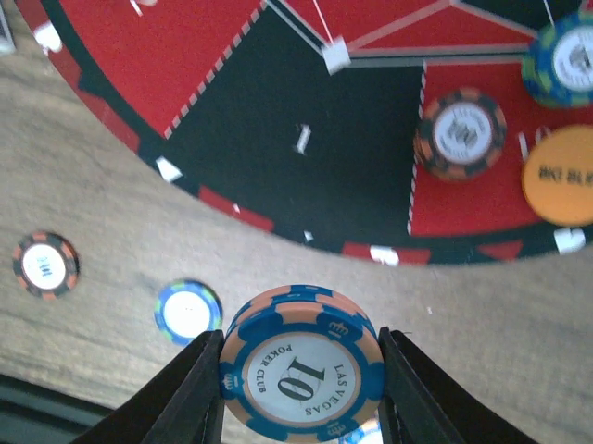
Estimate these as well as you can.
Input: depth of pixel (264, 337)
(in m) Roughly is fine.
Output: ~0.08 metres.
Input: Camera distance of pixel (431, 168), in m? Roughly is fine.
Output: ~0.18 metres.
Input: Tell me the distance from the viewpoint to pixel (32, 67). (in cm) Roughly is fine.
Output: ~20 centimetres.
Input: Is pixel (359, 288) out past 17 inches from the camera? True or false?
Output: False.
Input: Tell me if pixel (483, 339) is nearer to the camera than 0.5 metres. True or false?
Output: True.
